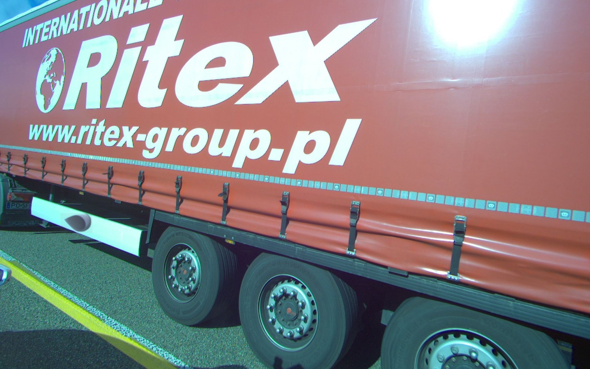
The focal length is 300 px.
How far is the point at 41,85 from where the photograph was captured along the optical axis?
4964 millimetres

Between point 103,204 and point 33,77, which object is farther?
point 33,77

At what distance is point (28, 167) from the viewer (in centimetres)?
508

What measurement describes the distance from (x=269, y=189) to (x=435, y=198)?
1485 mm

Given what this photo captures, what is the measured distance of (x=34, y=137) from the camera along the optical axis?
4.94 m

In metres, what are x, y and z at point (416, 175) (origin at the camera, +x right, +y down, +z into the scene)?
(0.93, -0.13, 2.33)

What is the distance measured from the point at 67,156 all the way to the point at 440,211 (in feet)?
16.3

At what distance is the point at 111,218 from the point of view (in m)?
7.14

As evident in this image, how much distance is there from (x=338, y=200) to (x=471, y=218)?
40.1 inches

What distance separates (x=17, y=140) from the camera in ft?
17.5

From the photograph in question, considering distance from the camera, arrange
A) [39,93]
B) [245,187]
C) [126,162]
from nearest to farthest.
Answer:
[245,187], [126,162], [39,93]

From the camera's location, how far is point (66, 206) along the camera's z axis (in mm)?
5535

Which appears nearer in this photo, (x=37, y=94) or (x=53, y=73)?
(x=53, y=73)

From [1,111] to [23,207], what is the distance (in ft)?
6.01

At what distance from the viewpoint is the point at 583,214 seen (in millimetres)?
1558

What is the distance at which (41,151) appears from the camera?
16.1 ft

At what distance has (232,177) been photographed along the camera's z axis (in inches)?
105

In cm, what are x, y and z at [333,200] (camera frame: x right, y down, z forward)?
(33, 6, 270)

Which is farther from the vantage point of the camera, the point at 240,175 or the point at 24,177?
the point at 24,177

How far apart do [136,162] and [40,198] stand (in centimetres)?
404

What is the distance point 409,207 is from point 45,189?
7066mm

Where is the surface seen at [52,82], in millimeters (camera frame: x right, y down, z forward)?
(-3811, -1661, 4739)

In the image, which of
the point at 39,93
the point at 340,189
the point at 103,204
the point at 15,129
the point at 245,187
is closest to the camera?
the point at 340,189
